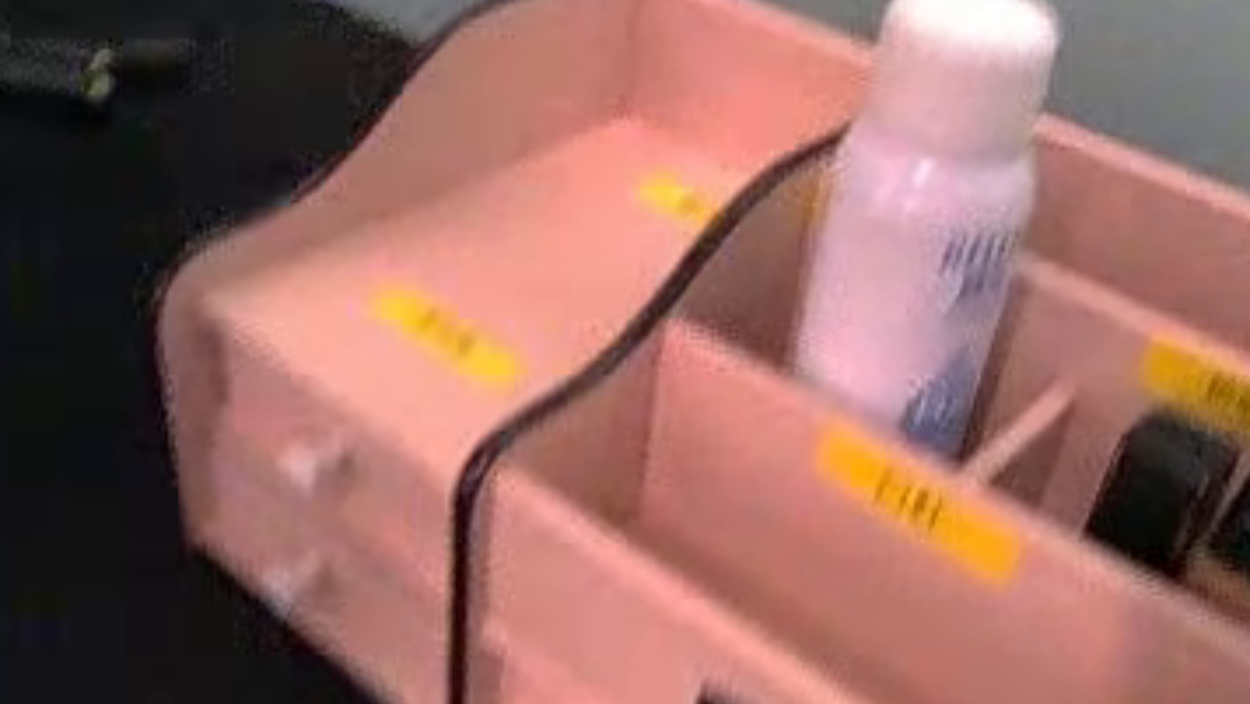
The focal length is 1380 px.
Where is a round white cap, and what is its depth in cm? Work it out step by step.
Location: (964, 50)
Opposite edges: (881, 45), (1044, 86)
Apparent size = √((1044 - 881)² + (86 - 45)²) = 168 px
True size ≈ 3.3 cm
Distance = focal length · true size / apparent size = 1380 · 3.3 / 168 = 27.1 cm
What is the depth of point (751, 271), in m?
0.353
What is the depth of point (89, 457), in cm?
43.0
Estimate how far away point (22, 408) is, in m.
0.447
